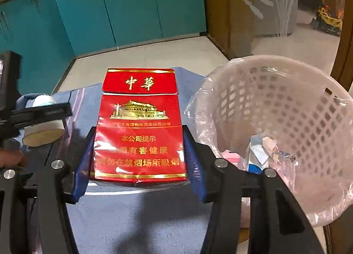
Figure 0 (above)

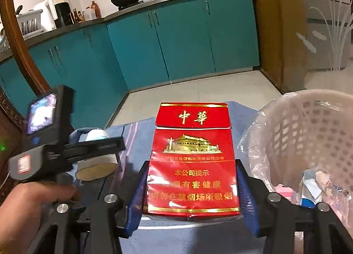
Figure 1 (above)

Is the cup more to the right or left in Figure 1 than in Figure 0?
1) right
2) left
1

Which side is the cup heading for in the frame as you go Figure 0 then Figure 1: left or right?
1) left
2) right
2

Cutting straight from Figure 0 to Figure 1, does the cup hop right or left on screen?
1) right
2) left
1

